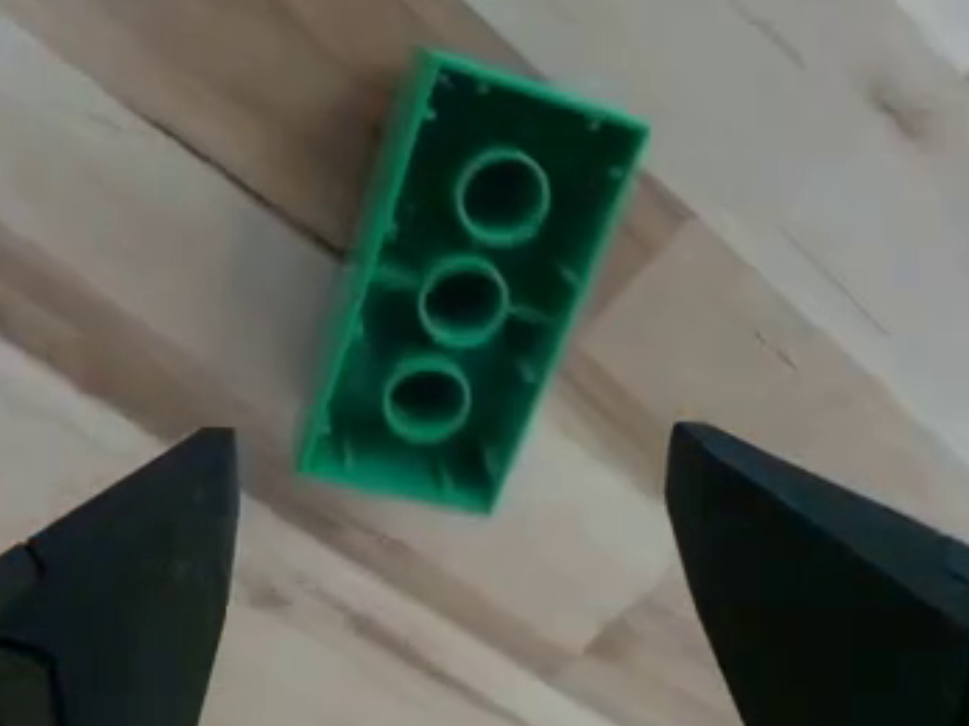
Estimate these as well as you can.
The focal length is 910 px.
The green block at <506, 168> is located 0.040 m from the end effector's fingertips.
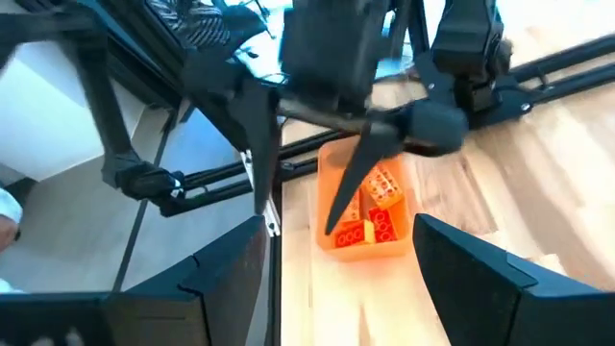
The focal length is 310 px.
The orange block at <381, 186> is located 0.356 m from the end effector's fingertips.
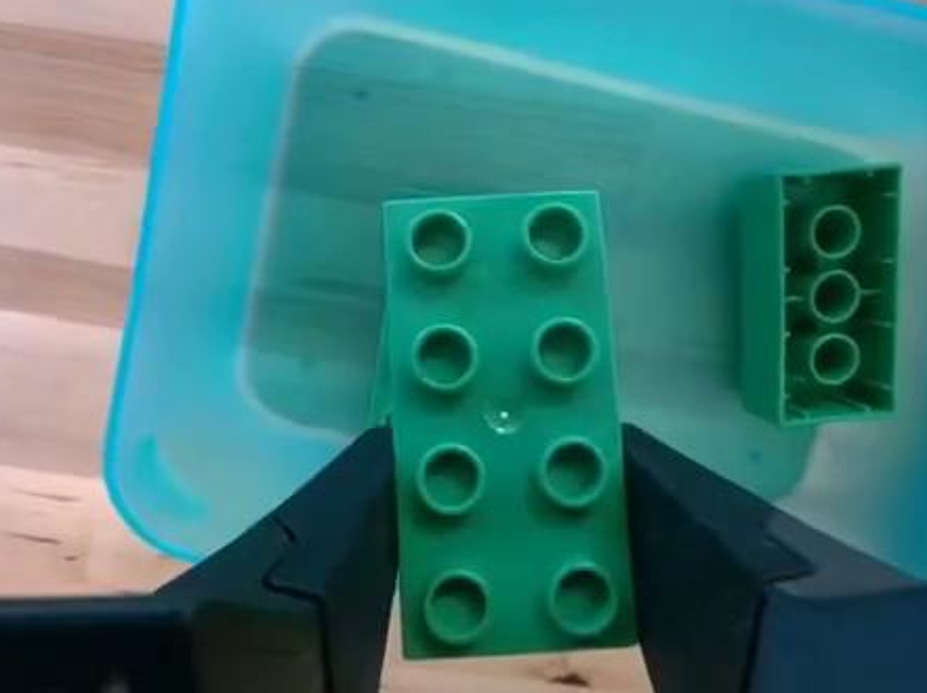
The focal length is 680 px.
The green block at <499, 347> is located 0.022 m from the end effector's fingertips.
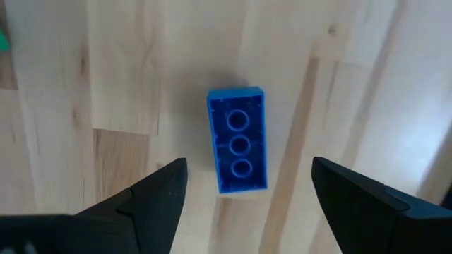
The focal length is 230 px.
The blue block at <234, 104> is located 0.040 m from the end effector's fingertips.
